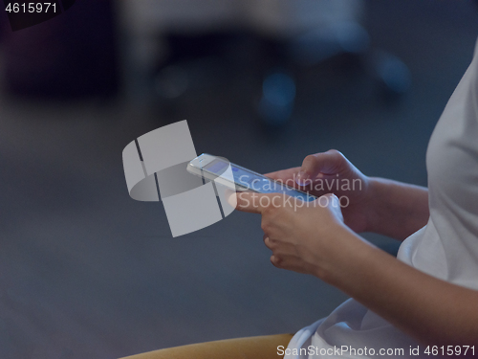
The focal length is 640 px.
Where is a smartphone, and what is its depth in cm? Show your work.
Position in the image: (240, 177)
Edge pixels: (189, 162), (315, 199)
Size in the image = √((315 - 189)² + (199 - 162)²) = 131 px
Real size ≈ 12.5 cm
Depth = focal length × real size / size in the image = 640 × 12.5 / 131 = 61.1 cm
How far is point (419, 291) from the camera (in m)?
0.44
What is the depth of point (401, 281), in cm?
44.2
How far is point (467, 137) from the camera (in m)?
0.44
